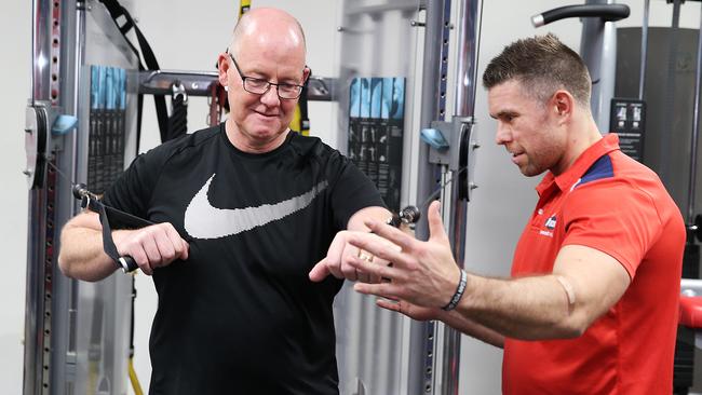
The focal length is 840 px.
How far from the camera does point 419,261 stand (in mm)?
1201

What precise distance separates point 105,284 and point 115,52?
79cm

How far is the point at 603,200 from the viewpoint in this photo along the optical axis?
160 centimetres

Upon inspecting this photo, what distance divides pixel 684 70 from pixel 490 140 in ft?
2.77

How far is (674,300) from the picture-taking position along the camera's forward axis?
1731 mm

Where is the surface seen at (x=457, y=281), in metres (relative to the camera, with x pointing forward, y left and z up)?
(1.24, -0.16, -0.12)

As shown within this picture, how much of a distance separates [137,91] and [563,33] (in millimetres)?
1951

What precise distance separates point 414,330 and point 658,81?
5.34 ft

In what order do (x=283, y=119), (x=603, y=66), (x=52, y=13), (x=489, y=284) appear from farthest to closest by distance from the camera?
(x=603, y=66)
(x=52, y=13)
(x=283, y=119)
(x=489, y=284)

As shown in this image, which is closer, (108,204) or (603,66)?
(108,204)

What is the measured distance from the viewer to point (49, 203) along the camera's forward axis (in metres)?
2.47

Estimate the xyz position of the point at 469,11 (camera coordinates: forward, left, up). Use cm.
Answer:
(240, -34, 53)

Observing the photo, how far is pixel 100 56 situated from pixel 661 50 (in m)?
2.19

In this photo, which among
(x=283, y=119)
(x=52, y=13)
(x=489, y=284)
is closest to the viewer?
(x=489, y=284)

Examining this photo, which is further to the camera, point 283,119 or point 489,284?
point 283,119

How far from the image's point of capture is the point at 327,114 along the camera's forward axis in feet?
12.3

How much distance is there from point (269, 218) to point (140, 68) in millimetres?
1458

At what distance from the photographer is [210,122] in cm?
278

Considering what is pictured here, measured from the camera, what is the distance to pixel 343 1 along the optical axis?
2781mm

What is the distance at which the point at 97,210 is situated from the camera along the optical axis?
5.74 ft

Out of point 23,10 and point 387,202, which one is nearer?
point 387,202

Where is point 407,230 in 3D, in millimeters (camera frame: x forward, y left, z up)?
(1748, -118, -69)

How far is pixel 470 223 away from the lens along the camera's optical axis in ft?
12.5
